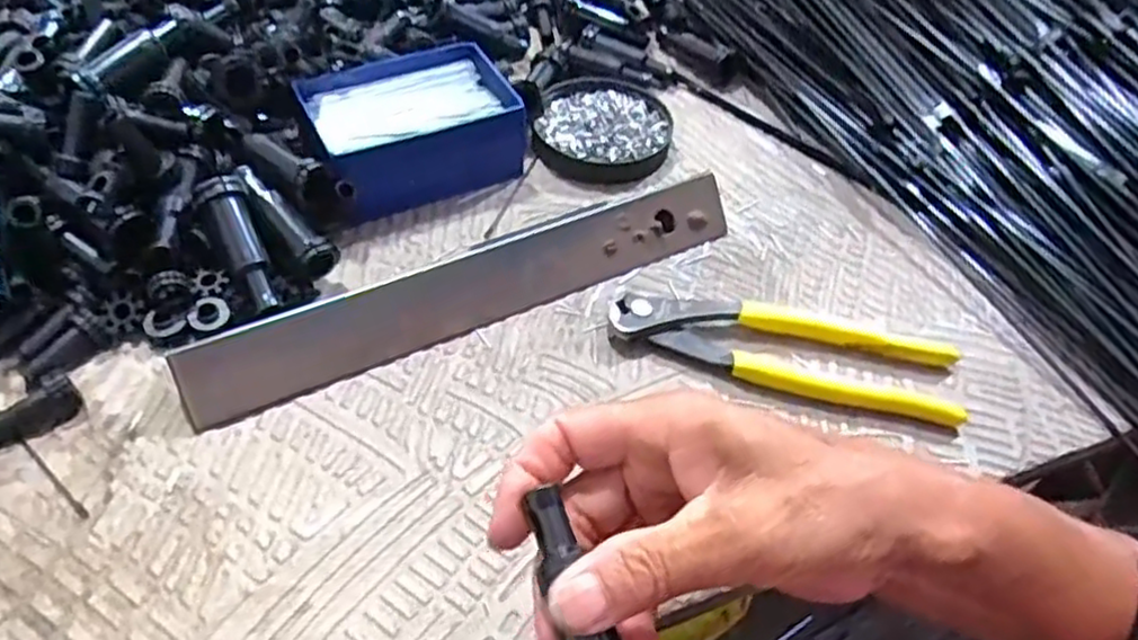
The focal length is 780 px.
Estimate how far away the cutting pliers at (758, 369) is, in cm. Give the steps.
Edge pixels: (609, 329), (967, 411)
Real size across the view ≈ 17.8 cm
Size in pixels = √((967 − 609)² + (411 − 329)²) = 367 px
Distance = focal length × real size ÷ size in pixels = 780 × 17.8 ÷ 367 = 37.8 cm
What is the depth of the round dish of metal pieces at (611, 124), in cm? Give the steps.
Edge pixels: (531, 128), (673, 128)
Real size across the view ≈ 8.8 cm
Size in pixels = 673 − 531 = 142 px
Distance = focal length × real size ÷ size in pixels = 780 × 8.8 ÷ 142 = 48.3 cm
